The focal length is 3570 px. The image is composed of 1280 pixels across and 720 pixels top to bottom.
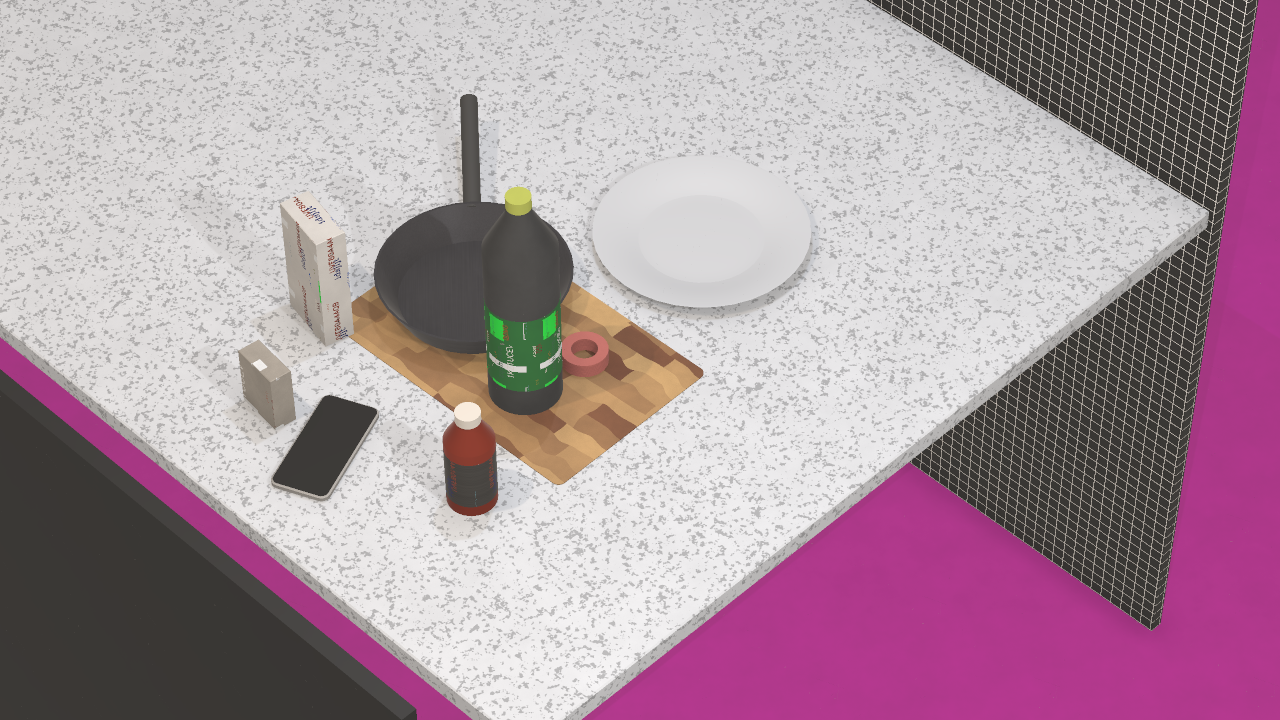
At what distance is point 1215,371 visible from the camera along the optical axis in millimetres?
5331

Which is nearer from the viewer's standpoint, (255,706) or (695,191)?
(255,706)

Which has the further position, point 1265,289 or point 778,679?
point 1265,289

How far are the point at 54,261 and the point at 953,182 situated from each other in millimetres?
1114

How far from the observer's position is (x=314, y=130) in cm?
452.1

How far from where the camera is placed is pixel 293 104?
179.36 inches

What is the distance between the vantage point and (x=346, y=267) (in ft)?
13.734

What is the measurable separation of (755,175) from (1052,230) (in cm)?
37.3

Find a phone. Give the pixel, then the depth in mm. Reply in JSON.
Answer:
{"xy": [325, 448], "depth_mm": 4130}

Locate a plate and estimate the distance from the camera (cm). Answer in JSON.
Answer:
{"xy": [701, 231], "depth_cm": 438.5}

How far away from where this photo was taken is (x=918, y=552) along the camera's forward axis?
5086 mm

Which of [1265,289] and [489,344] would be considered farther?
[1265,289]

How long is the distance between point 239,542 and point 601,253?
1007mm

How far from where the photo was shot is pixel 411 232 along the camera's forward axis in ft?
14.242

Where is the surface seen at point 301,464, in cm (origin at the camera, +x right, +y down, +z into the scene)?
(-39.0, 12.0, 411.3)

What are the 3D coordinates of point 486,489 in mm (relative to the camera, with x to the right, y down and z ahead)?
(-174, 147, 4044)

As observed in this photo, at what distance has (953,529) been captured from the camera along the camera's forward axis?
5115 millimetres

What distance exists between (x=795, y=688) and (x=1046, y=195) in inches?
34.04

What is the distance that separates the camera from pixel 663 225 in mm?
4392
